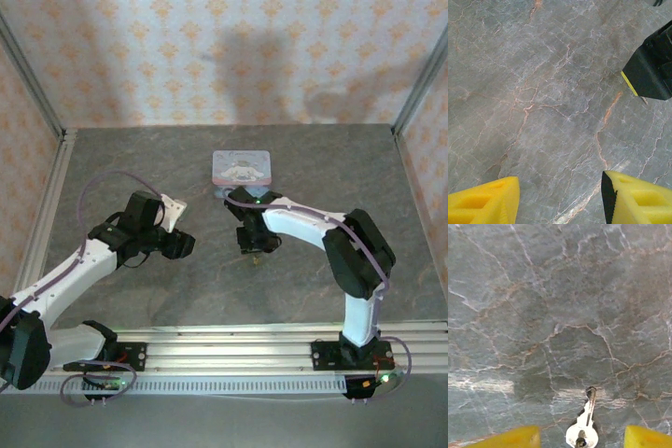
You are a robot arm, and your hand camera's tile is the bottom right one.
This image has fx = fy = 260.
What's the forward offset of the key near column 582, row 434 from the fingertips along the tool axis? ~0.6 inches
